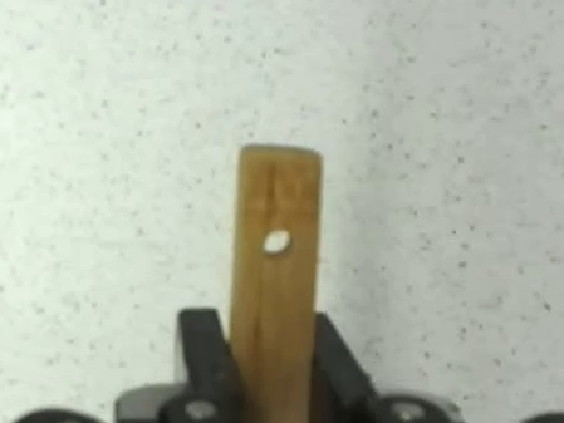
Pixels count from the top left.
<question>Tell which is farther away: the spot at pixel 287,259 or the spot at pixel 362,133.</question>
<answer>The spot at pixel 362,133</answer>
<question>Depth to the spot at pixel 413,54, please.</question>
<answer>Around 33.4 centimeters</answer>
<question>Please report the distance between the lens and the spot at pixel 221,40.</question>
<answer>Around 32.5 centimeters</answer>
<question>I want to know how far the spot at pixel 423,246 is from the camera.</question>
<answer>Around 32.2 centimeters</answer>
